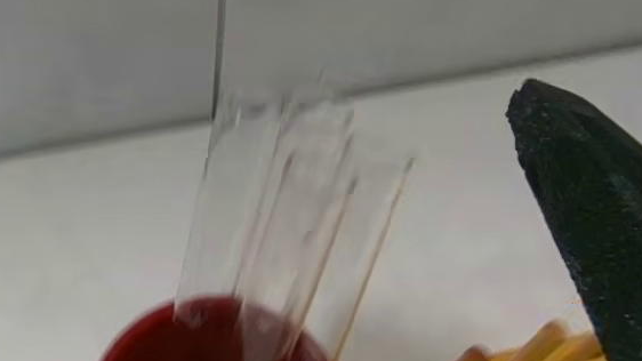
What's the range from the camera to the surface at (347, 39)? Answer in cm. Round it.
38 centimetres or so.

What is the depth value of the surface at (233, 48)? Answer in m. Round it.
About 0.36 metres from the camera.

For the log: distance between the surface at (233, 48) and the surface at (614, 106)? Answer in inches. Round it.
approx 9 inches

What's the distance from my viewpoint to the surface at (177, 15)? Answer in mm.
Estimated at 328 millimetres.

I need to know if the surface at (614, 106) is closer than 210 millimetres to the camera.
no

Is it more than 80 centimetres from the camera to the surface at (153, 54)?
no

